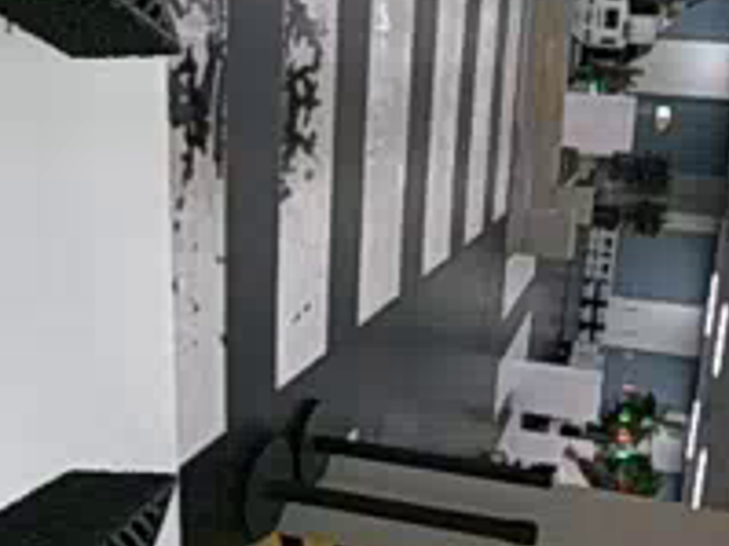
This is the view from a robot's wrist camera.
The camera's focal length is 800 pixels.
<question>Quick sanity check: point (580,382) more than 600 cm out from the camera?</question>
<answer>Yes</answer>
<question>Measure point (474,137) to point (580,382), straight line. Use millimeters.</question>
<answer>~3427 mm</answer>
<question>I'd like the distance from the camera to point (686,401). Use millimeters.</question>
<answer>About 12524 mm from the camera.</answer>
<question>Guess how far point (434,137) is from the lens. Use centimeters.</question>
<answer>Approximately 401.7 cm.</answer>
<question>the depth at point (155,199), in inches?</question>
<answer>Point (155,199) sits about 22.5 in away.</answer>
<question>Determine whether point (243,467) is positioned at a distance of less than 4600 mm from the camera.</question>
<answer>Yes</answer>
